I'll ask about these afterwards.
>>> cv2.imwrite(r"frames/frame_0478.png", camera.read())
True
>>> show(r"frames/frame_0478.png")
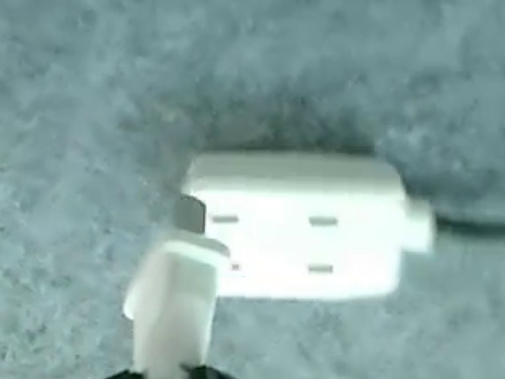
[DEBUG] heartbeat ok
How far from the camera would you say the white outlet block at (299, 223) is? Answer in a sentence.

The white outlet block at (299, 223) is at a depth of 16.5 cm.

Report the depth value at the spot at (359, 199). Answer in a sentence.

The spot at (359, 199) is at a depth of 16.4 cm.

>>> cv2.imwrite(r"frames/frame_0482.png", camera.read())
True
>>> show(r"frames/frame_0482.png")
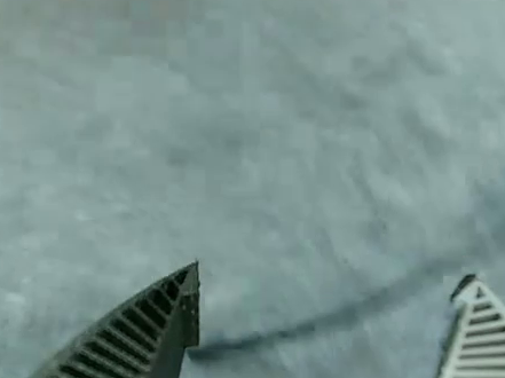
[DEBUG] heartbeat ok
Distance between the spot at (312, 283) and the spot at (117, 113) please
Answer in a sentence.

The spot at (312, 283) and the spot at (117, 113) are 11.2 cm apart.

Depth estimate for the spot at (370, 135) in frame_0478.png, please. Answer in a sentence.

Judging by eye, the spot at (370, 135) in frame_0478.png is 17.5 cm from the camera.

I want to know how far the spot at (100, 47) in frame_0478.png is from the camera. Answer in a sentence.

The spot at (100, 47) in frame_0478.png is at a depth of 16.8 cm.

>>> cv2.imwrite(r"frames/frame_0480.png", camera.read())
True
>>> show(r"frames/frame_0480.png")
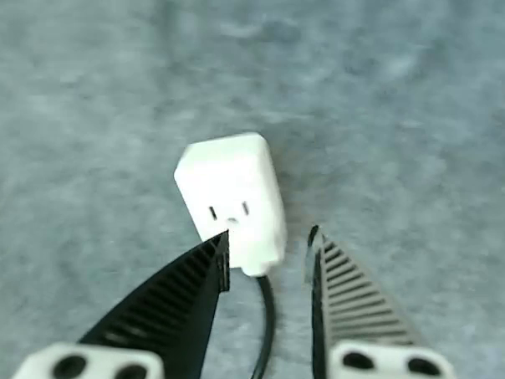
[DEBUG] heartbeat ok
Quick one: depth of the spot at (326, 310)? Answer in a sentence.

Along the camera's viewing axis, the spot at (326, 310) is 9.0 cm out.

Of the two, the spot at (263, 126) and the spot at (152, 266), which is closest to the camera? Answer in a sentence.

Of the spot at (152, 266) and the spot at (263, 126), the one nearer the lens is the spot at (263, 126).

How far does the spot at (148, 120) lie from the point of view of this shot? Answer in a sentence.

The camera is separated from the spot at (148, 120) by 14.4 cm.

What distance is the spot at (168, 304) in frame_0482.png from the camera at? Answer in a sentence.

Looking through the camera, the spot at (168, 304) in frame_0482.png is about 11.2 cm away.

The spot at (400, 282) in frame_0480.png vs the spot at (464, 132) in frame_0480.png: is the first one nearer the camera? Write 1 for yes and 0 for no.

0

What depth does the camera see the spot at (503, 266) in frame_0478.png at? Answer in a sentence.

Seen from the camera, the spot at (503, 266) in frame_0478.png lies at a depth of 18.7 cm.

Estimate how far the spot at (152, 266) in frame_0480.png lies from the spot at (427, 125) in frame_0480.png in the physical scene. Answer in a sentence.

A string stretched from the spot at (427, 125) in frame_0480.png to the spot at (152, 266) in frame_0480.png would measure 12.7 cm.

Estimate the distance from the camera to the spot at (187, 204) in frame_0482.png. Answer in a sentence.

Looking through the camera, the spot at (187, 204) in frame_0482.png is about 20.1 cm away.

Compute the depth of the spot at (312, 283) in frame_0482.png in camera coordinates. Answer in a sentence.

Seen from the camera, the spot at (312, 283) in frame_0482.png lies at a depth of 18.2 cm.

